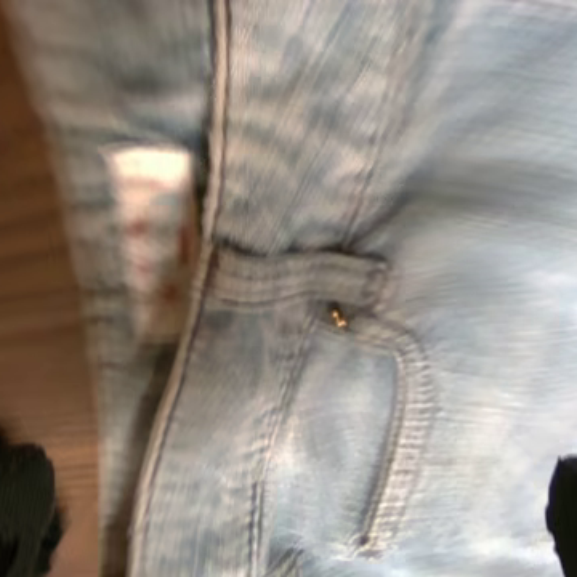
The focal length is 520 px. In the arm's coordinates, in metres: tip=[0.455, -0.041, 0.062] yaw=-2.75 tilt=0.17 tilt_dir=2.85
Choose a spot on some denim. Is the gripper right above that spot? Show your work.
Denim: pixel (512, 175)
Spot straight below the gripper: (272, 282)
Error right in the image ~ 0.066 m
Error up in the image ~ 0.030 m
Image right, in the arm's axes = (cos(yaw), sin(yaw)) = (cos(-2.75), sin(-2.75)) = (-0.924, -0.382)
Image up, in the arm's axes = (-sin(yaw), cos(yaw)) = (0.382, -0.924)
Move = error right * image right + error up * image up = 0.066 * (-0.924, -0.382) + 0.030 * (0.382, -0.924) = (-0.050, -0.053) m
New position = tip + move = (0.455, -0.041) + (-0.050, -0.053) = (0.405, -0.094) m
Length of the move = sqrt((-0.050)**2 + (-0.053)**2) = 0.073 m
Lined up (within 0.02 m)? 0.073 >= 0.02, so no
